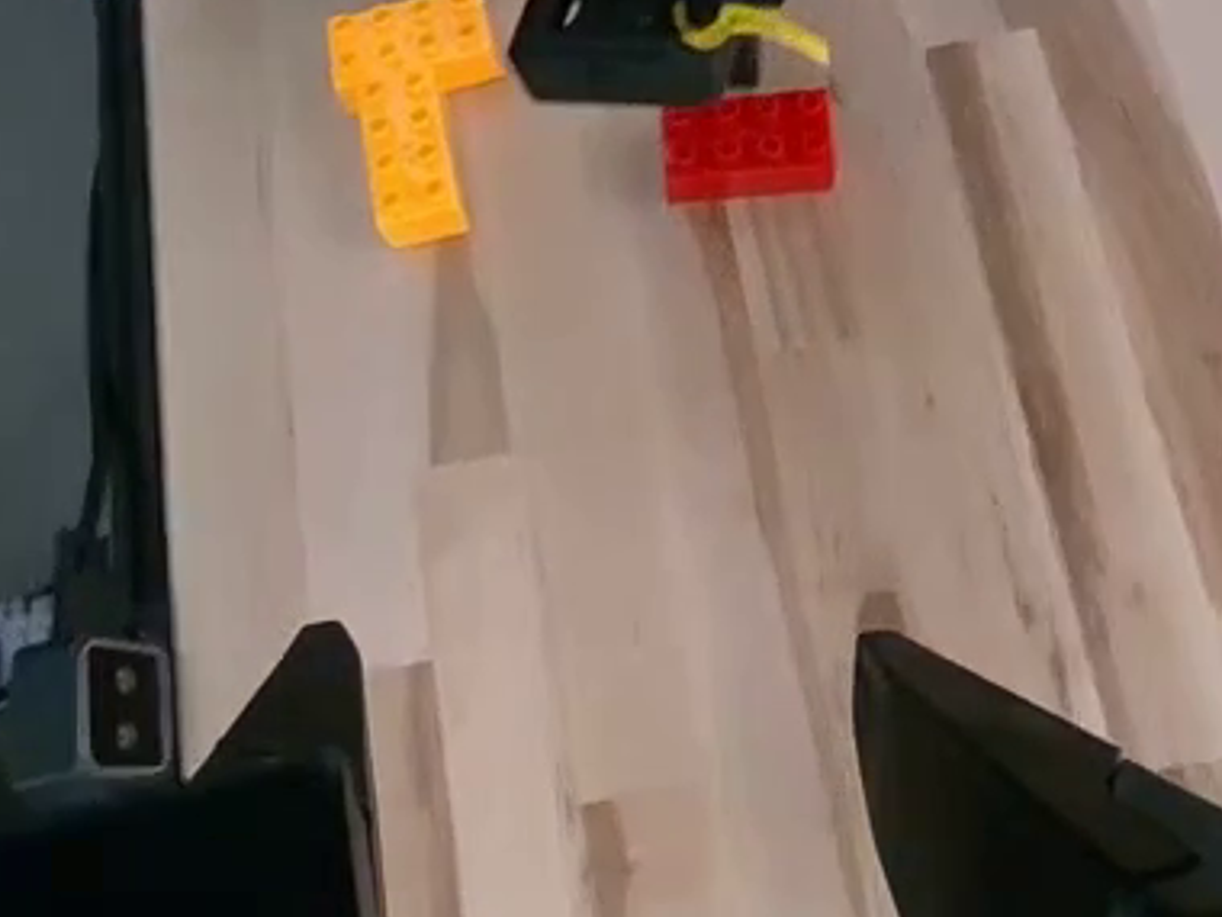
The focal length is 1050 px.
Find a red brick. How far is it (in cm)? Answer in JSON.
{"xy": [750, 143], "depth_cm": 38.0}
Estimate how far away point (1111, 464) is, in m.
0.363
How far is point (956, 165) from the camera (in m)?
0.395
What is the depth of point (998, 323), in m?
0.379
